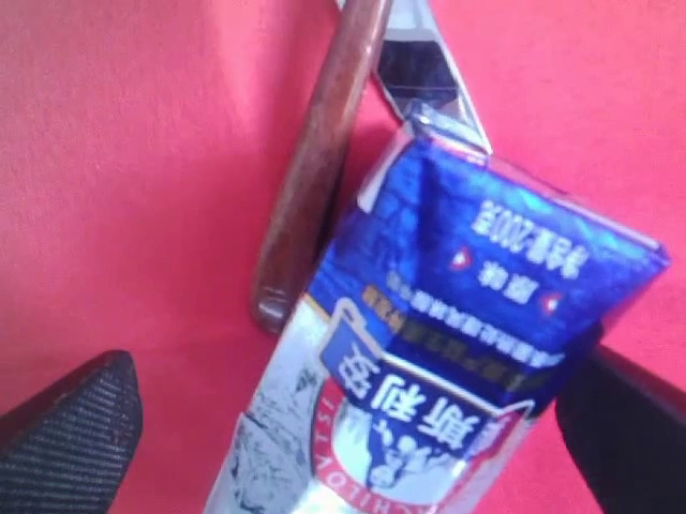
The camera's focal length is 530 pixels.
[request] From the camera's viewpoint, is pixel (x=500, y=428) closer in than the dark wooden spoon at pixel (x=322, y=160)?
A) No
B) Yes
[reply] B
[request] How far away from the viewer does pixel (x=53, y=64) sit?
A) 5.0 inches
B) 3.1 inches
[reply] A
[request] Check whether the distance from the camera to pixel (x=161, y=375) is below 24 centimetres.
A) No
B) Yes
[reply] B
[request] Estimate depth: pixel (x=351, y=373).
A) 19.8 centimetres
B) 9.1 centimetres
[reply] B
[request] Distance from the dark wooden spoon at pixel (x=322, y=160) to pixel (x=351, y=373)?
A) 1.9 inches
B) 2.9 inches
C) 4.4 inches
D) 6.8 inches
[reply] A
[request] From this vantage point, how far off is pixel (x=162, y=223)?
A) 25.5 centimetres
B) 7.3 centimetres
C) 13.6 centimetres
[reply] C
